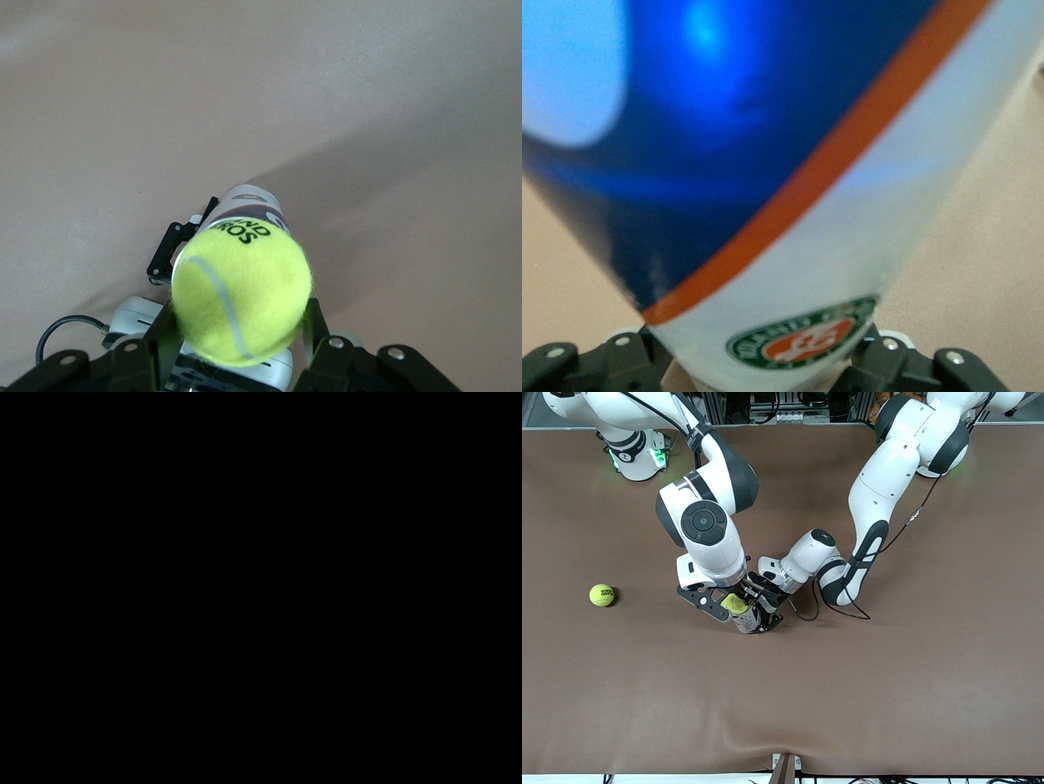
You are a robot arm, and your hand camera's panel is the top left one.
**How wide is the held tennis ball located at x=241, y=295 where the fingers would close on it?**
about 61 millimeters

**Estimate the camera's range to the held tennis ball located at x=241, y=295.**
about 130 millimeters

